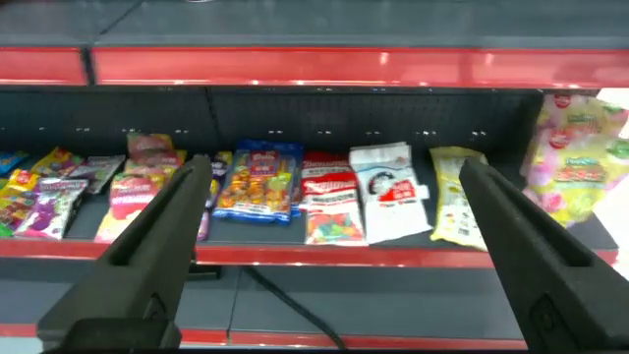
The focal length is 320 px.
[request] What depth does the camera see the spot at column 459, row 339 at?
(A) 0.614 m
(B) 0.895 m
[reply] B
[request] What depth does the camera see the spot at column 38, row 191 at?
(A) 0.735 m
(B) 0.321 m
(C) 0.486 m
[reply] A
[request] What depth does the camera see the spot at column 126, row 278 at?
(A) 0.156 m
(B) 0.050 m
(C) 0.073 m
(D) 0.107 m
[reply] C
[request] What depth does the camera see the spot at column 371, row 101 at?
(A) 2.229 m
(B) 1.275 m
(C) 0.729 m
(D) 0.417 m
[reply] C
